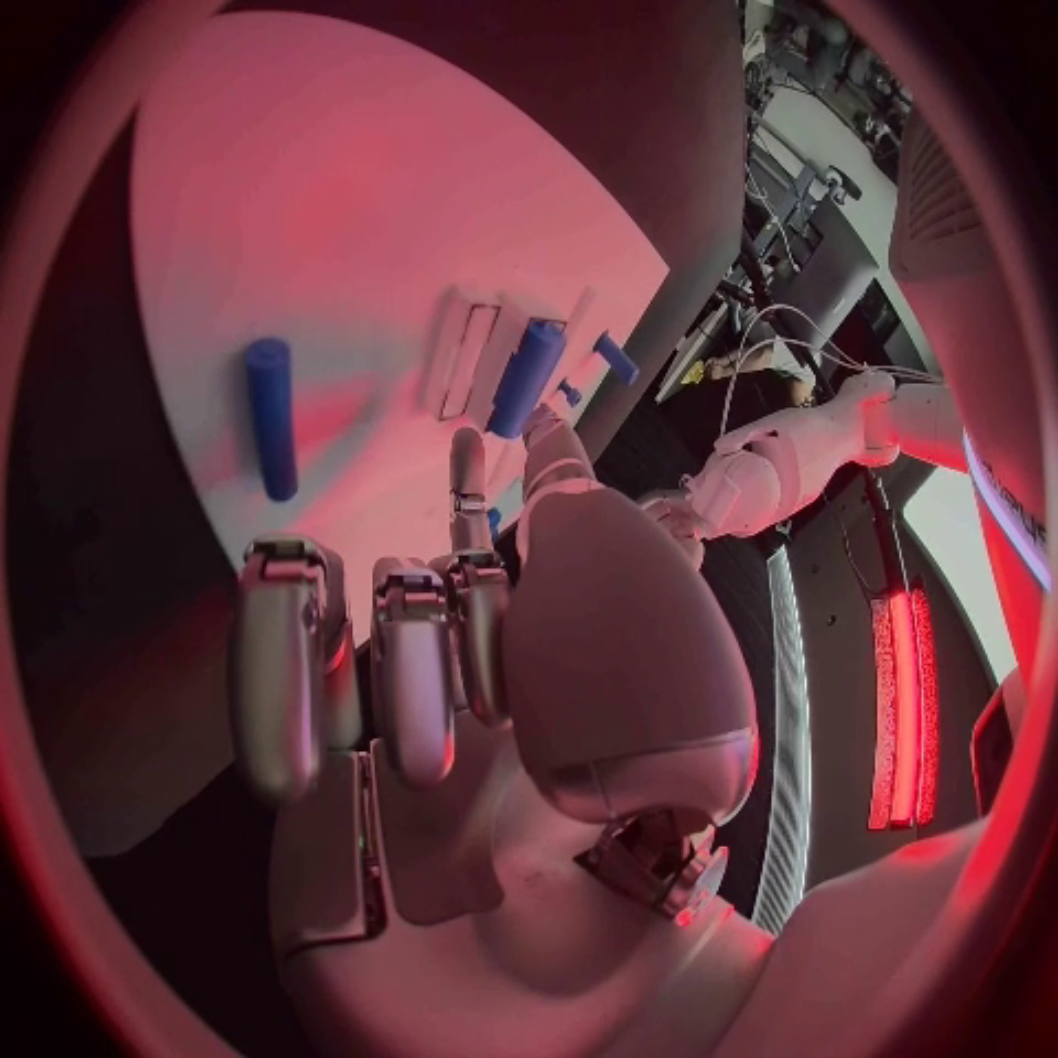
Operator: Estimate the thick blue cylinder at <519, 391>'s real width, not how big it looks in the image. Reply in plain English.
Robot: A gripper closing on the thick blue cylinder at <519, 391> needs an opening of about 2.2 cm.
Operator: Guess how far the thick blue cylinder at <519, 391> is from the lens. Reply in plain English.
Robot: In this image, the depth of the thick blue cylinder at <519, 391> is roughly 15.4 cm.
